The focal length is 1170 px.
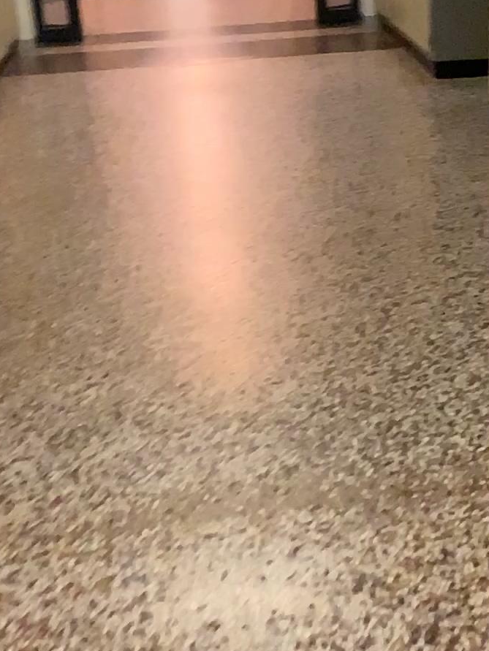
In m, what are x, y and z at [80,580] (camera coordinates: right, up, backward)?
(-0.34, -0.53, -2.45)

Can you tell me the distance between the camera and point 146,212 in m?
4.66

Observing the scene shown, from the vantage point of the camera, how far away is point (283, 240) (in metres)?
4.28

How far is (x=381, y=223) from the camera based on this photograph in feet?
14.3

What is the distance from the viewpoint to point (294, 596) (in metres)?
2.35

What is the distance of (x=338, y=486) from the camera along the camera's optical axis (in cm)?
273

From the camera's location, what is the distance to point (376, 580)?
2.38 m

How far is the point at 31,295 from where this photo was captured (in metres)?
3.96

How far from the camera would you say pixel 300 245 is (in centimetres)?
422

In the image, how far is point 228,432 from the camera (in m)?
3.01

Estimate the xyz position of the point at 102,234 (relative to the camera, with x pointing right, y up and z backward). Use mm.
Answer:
(-539, 346, -4463)
